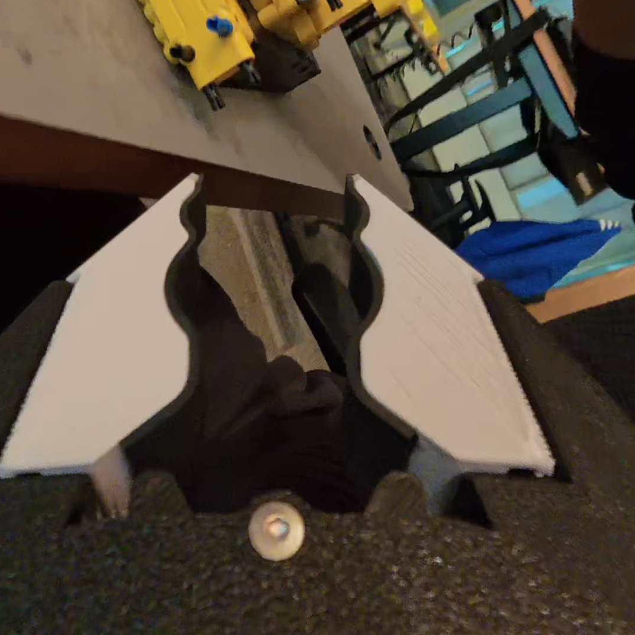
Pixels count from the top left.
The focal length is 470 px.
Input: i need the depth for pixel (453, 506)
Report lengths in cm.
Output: 7.3 cm
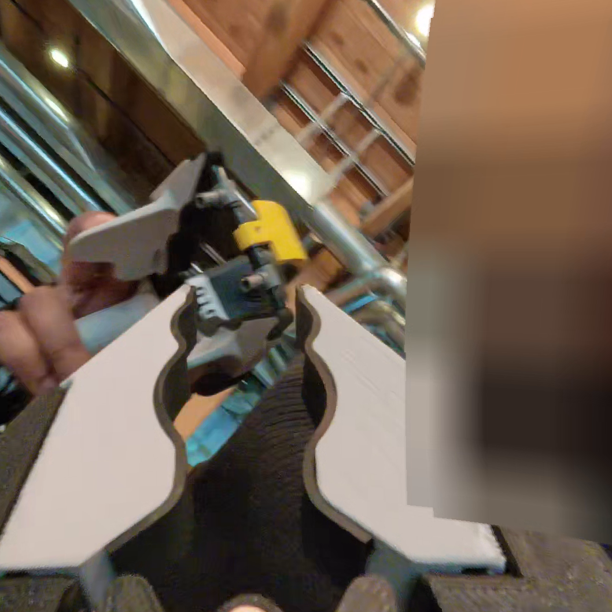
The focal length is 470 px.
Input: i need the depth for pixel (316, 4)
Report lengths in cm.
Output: 280.1 cm
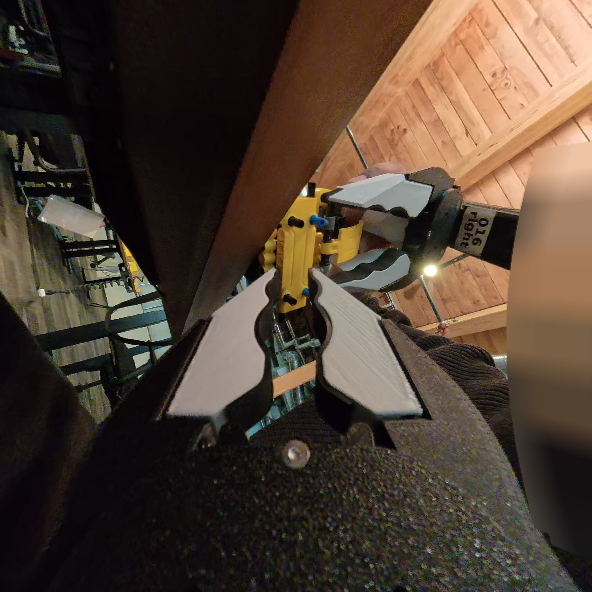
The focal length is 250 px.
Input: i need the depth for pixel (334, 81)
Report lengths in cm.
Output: 6.5 cm
